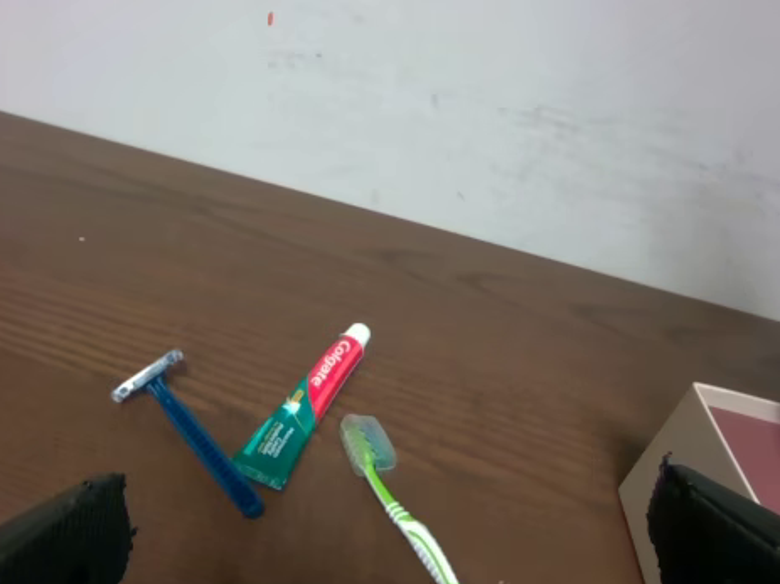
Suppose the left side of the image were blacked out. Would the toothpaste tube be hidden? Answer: Yes
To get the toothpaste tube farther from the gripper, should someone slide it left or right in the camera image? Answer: Left
